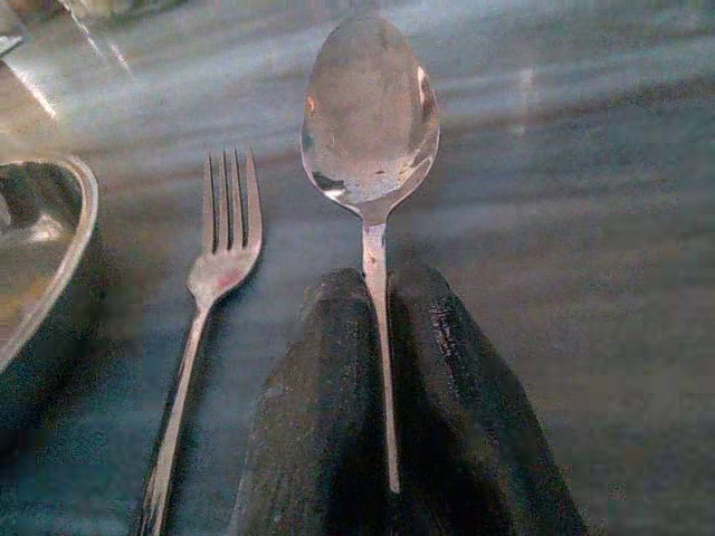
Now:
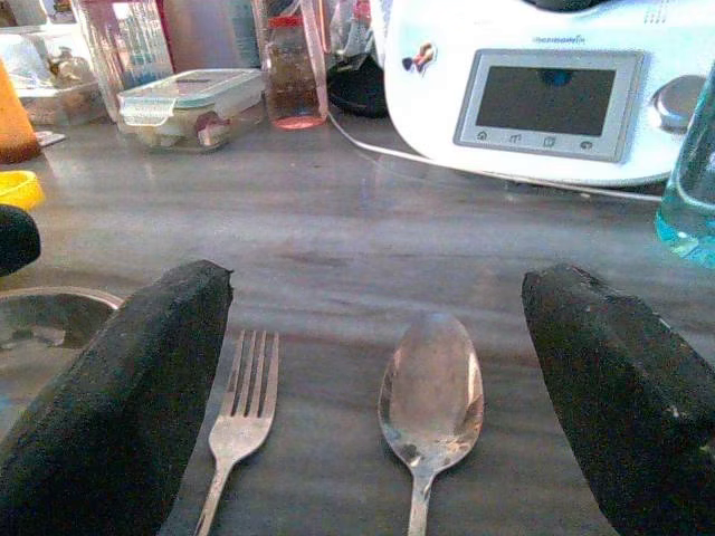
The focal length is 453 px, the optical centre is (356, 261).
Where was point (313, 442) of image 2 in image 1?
[312, 260]
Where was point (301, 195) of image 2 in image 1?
[276, 16]
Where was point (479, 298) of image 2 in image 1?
[510, 58]
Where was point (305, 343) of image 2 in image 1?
[294, 160]
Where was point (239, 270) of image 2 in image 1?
[214, 109]
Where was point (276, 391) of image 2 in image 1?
[260, 214]
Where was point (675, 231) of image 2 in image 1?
out of view
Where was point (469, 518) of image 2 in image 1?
[524, 302]
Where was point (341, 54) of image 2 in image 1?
out of view
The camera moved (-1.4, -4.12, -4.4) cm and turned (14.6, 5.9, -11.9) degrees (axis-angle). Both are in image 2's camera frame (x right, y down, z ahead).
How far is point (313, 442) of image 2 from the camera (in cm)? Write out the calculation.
In image 1: (312, 260)
Lens distortion: small
Without the rotation = (312, 260) rotated by (-14.6, -5.9, 11.9) degrees = (251, 363)
Disparity in y = 363 - 442 = -79 px
Pixels from centre = 363 - 261 = 102 px
Depth = (focal length * move down - pixels from centre * move ahead) / disparity = (453 * (-4.12) - 102 * (-4.4)) / (-79) = (-1866.36 - (-448.8)) / (-79) = -1417.56 / (-79) = 17.9 cm
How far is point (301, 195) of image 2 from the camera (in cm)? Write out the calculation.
In image 1: (276, 16)
Lens distortion: small
Without the rotation = (276, 16) rotated by (-14.6, -5.9, 11.9) degrees = (275, 132)
Disparity in y = 132 - 195 = -63 px
Pixels from centre = 132 - 261 = -129 px
Depth = (focal length * move down - pixels from centre * move ahead) / disparity = (453 * (-4.12) - (-129) * (-4.4)) / (-63) = (-1866.36 - 567.6) / (-63) = -2433.96 / (-63) = 38.6 cm
